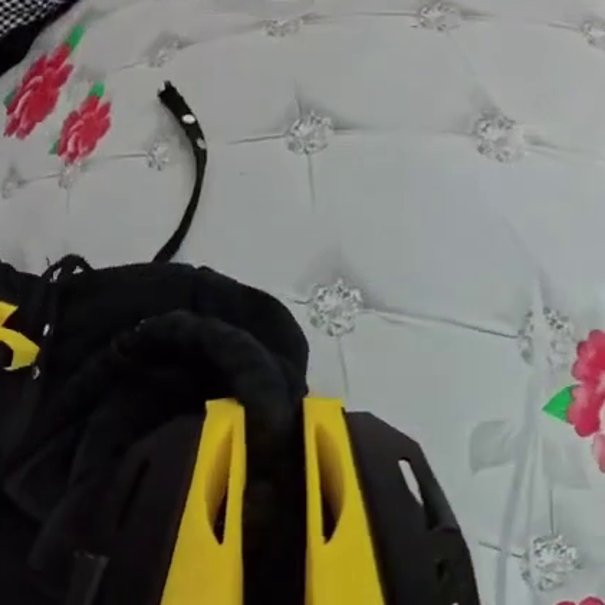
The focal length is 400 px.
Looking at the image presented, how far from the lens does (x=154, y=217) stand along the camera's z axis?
0.861ft

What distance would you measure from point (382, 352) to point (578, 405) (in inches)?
3.86

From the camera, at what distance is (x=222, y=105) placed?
0.866 feet

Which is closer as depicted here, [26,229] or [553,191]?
[553,191]

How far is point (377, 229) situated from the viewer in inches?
8.31

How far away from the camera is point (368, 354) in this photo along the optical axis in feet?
0.652

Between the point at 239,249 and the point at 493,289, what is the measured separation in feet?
0.452

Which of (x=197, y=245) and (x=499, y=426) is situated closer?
(x=499, y=426)

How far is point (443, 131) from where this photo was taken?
0.211 metres

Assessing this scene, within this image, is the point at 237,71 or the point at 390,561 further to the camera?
the point at 237,71

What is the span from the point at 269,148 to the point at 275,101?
37 mm

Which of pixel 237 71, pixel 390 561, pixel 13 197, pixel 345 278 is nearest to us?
pixel 390 561

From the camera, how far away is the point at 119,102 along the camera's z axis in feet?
1.001

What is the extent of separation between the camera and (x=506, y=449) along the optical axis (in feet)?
0.553

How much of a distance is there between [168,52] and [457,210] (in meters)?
0.261

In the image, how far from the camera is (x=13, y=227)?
1.077 ft

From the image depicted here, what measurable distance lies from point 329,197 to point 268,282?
5.7 centimetres

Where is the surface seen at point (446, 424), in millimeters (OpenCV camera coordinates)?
(69, 54, 180)

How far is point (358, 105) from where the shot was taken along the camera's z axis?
230mm

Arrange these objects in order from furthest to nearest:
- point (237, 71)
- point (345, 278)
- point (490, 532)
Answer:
point (237, 71) > point (345, 278) > point (490, 532)

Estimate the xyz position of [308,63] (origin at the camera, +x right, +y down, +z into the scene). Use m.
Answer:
(0.008, -0.157, 0.249)

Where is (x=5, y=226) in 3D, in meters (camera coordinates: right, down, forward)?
(-0.287, -0.094, 0.336)

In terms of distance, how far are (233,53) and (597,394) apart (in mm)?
306
